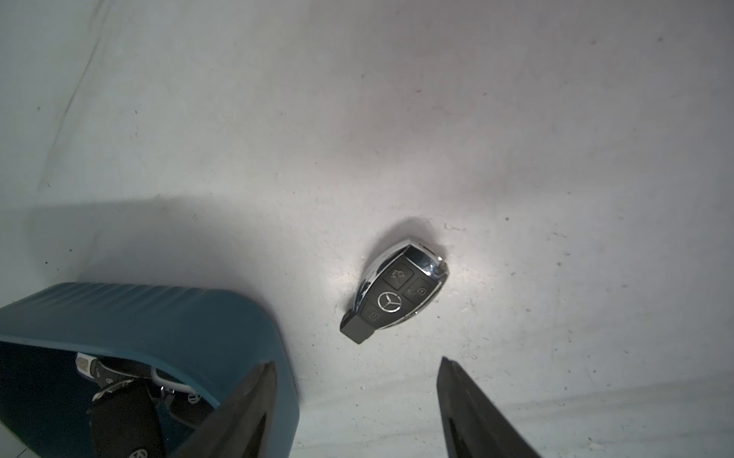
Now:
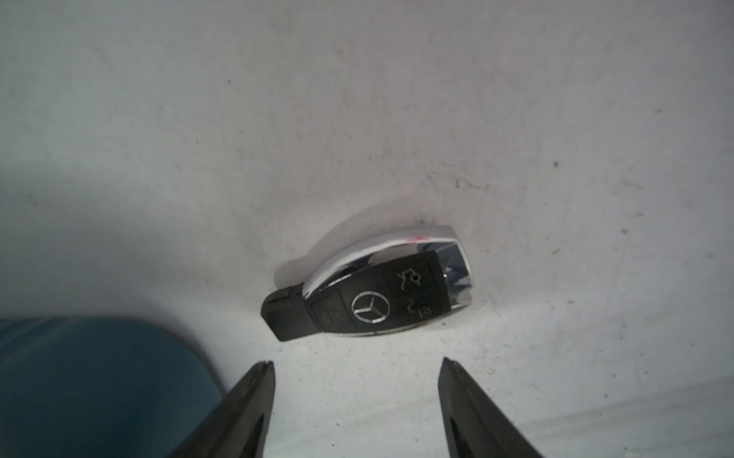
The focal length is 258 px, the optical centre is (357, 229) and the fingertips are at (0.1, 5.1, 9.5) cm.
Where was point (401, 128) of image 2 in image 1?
[411, 192]
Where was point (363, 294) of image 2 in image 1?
[384, 293]
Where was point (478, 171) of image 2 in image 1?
[458, 219]
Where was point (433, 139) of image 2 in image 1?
[430, 200]
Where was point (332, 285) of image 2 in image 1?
[367, 291]
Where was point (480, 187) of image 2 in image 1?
[459, 229]
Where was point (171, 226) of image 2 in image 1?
[270, 238]
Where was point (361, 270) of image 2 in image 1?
[381, 275]
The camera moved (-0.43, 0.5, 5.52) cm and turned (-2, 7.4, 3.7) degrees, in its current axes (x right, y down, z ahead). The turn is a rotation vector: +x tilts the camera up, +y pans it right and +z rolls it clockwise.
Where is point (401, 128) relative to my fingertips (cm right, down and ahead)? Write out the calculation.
In image 1: (411, 192)
Lens distortion: small
Corrected for the turn = (411, 192) rotated by (2, -7.4, -3.7) degrees = (374, 181)
Shift in y = 181 - 128 = 53 px
Pixels from centre = 181 - 229 = -48 px
Depth = (focal length · move down - pixels from centre · move ahead) / shift = (258 · 0.5 - (-48) · 5.52) / 53 = (129 - (-264.96)) / 53 = 393.96 / 53 = 7.4 cm
Right of the camera ≈ 1.3 cm
Down from the camera ≈ -2.7 cm
Offset = (right, down, depth) - fingertips = (1.3, -2.7, 7.4) - (0.1, 5.1, 9.5) = (1.2, -7.8, -2.1) cm
Would closing now pinch that exact spot? no
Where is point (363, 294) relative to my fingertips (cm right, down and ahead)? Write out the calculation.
In image 1: (384, 293)
Lens distortion: small, but non-square pixels can throw off triangulation
Estimated depth ≈ 8.6 cm
Right of the camera ≈ 0.2 cm
Down from the camera ≈ 2.0 cm
Offset = (right, down, depth) - fingertips = (0.2, 2.0, 8.6) - (0.1, 5.1, 9.5) = (0.1, -3.1, -0.9) cm
Would closing now pinch that exact spot? no
